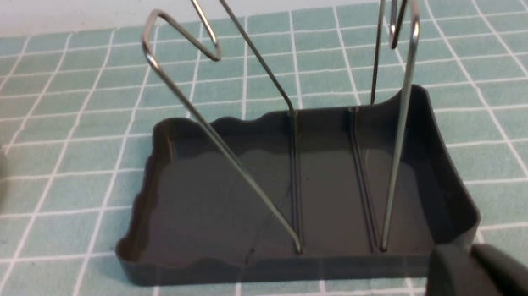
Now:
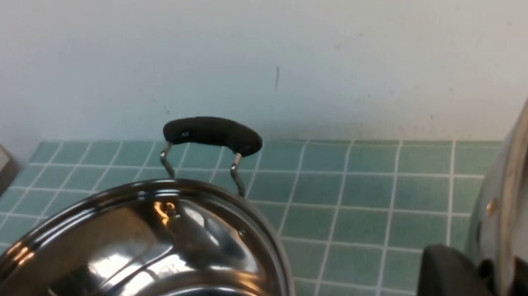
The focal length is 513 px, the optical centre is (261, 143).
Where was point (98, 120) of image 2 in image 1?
out of view
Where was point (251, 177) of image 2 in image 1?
out of view
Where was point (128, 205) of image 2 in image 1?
out of view
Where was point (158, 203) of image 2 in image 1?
out of view
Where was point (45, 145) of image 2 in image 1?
out of view
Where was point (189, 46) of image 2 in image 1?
out of view
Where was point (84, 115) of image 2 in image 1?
out of view
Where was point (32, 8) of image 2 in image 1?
out of view
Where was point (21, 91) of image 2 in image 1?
out of view
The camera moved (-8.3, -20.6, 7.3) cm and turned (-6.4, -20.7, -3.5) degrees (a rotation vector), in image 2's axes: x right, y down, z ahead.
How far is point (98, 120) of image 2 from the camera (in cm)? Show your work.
Same point in image 1: out of view, so can't triangulate
Depth by eye ~ 66.6 cm
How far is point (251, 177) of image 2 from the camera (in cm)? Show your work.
Same point in image 1: out of view, so can't triangulate
Depth by eye ~ 55.2 cm
